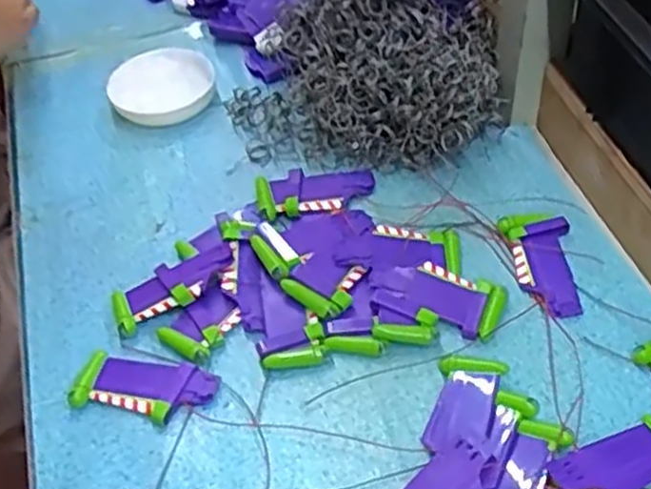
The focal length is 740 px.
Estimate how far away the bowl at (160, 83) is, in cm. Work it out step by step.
Endpoints: (105, 87), (215, 87)
Actual size ≈ 9.9 cm
Size in the image = 215 − 105 = 110 px
Depth = focal length × actual size / size in the image = 740 × 9.9 / 110 = 66.6 cm
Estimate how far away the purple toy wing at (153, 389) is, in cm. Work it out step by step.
Endpoints: (74, 381), (213, 399)
Actual size ≈ 9.0 cm
Size in the image = √((213 − 74)² + (399 − 381)²) = 140 px
Depth = focal length × actual size / size in the image = 740 × 9.0 / 140 = 47.6 cm
